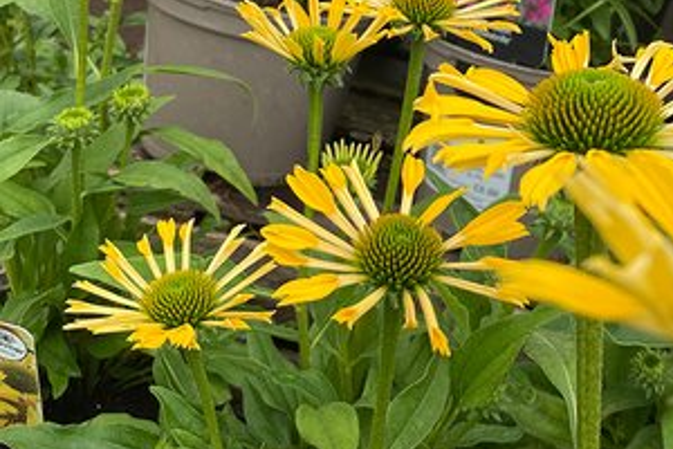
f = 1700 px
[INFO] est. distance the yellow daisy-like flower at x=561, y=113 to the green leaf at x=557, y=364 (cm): 12.6
